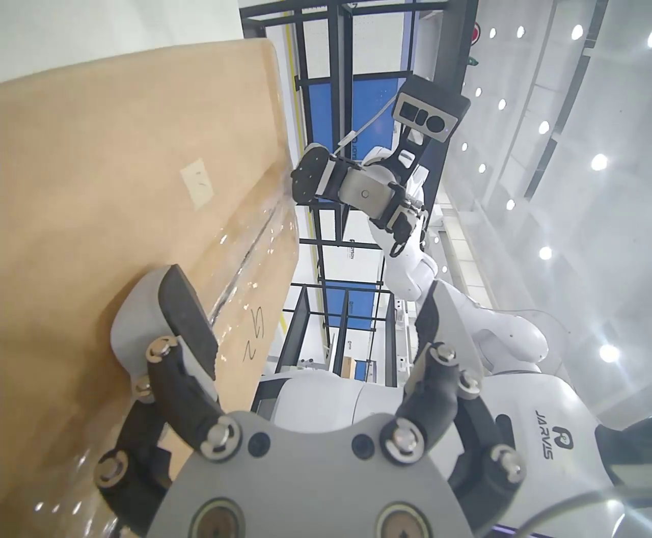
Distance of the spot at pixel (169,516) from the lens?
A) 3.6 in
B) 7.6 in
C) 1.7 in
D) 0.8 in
C
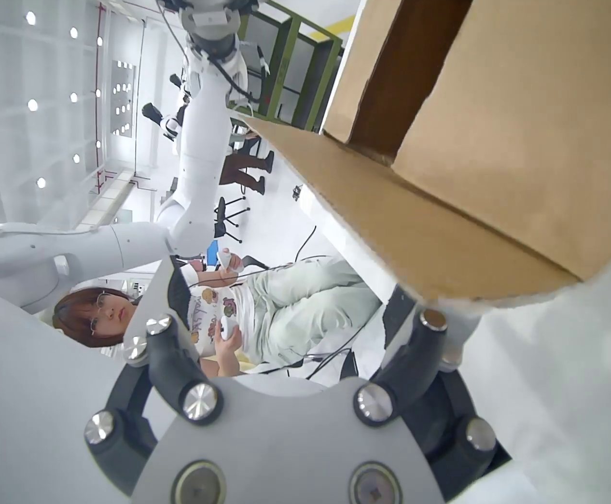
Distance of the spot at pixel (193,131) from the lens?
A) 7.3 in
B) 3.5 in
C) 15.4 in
C
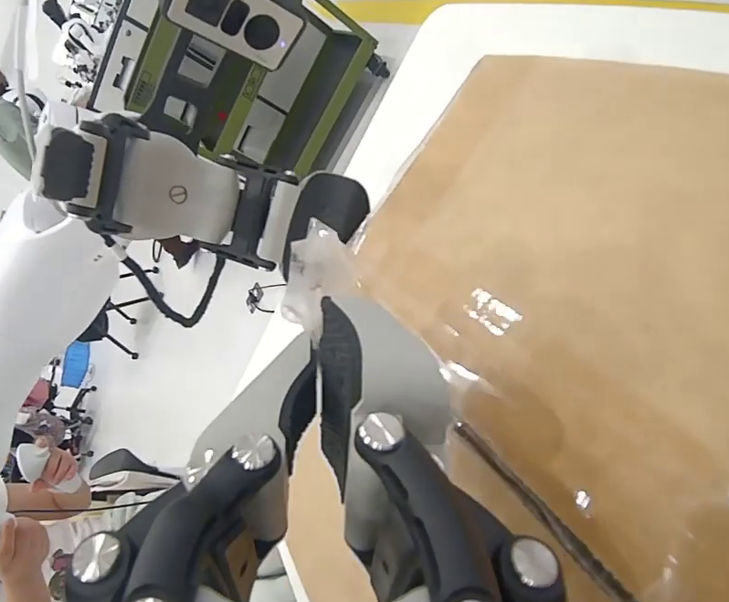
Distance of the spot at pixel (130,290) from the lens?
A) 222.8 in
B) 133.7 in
B
